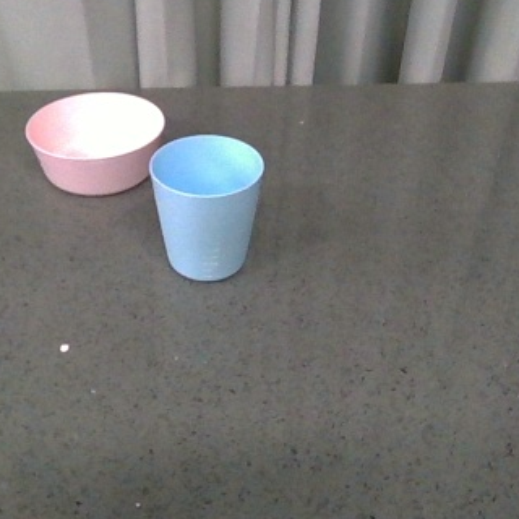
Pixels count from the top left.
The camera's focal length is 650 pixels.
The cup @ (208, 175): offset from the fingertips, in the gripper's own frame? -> 0.3 cm left, 15.8 cm down, 34.0 cm forward.
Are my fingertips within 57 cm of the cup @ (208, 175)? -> Yes.
